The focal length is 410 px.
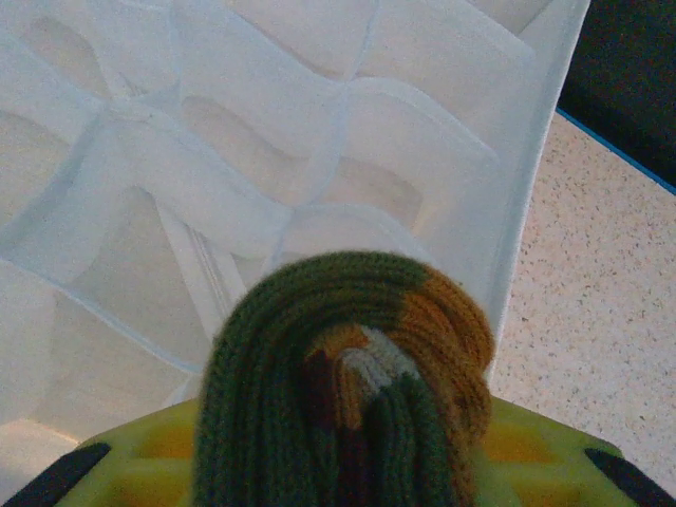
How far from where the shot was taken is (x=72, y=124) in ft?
0.702

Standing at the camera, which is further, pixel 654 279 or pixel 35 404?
pixel 654 279

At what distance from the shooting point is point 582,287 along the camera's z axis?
28.9cm

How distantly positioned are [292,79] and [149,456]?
0.225 meters

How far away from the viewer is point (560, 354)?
0.271m

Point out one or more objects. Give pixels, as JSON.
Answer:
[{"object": "soft olive-green sock roll", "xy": [340, 370]}]

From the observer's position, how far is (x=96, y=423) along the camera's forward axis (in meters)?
0.190

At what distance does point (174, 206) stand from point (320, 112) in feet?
0.333

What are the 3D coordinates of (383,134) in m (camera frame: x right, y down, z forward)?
(0.028, -0.072, 0.252)

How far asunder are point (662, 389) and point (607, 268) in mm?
91

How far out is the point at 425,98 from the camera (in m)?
0.259

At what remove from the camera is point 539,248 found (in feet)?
0.937

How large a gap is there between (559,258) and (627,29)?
0.520 feet

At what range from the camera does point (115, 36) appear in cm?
22.5

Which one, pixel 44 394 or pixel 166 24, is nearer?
pixel 44 394

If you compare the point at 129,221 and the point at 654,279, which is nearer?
the point at 129,221

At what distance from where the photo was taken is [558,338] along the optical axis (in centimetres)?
27.4

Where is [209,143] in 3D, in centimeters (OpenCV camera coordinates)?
(-7.1, -6.1, 22.7)
